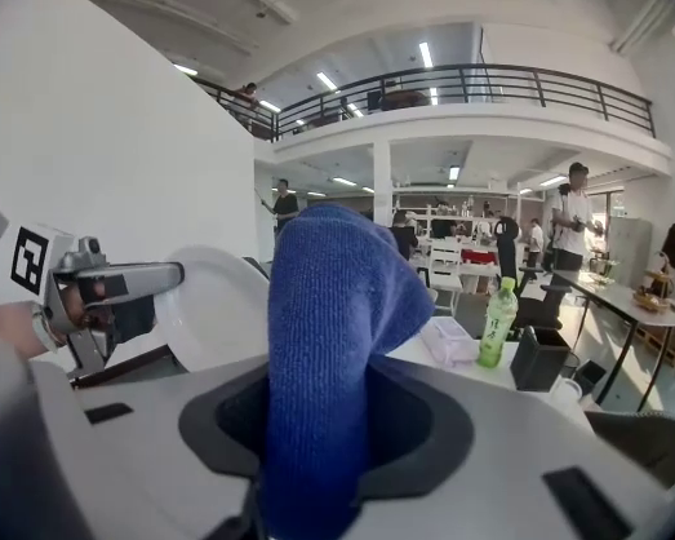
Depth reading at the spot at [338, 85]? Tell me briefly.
Close to 4.69 meters.
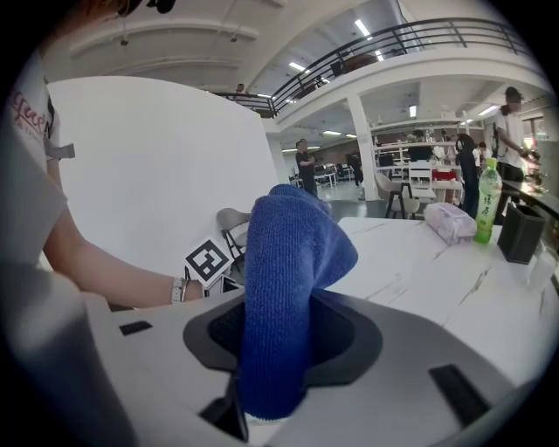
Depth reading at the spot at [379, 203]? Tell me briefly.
Close to 2.41 meters.
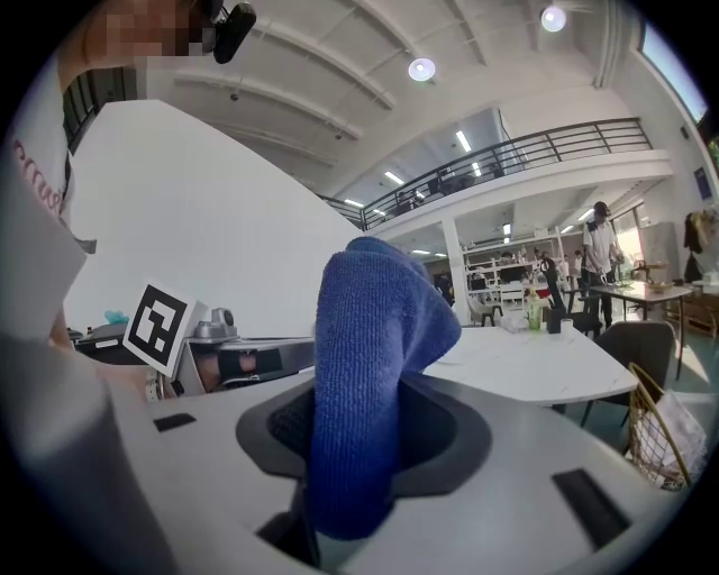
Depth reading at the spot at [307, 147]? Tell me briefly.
Close to 4.81 meters.
